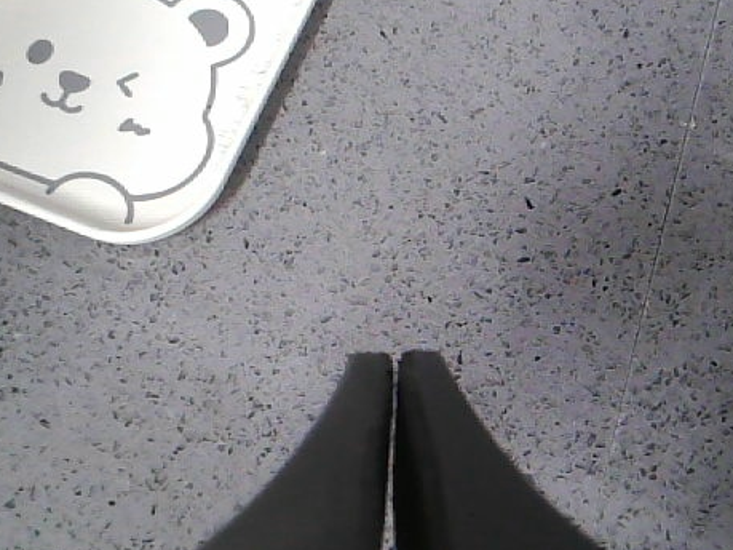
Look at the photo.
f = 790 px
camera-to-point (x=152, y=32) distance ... 299 millimeters
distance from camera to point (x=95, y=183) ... 280 millimeters
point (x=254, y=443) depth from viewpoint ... 260 millimeters
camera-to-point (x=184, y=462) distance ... 258 millimeters
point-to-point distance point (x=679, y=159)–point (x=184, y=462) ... 207 millimeters
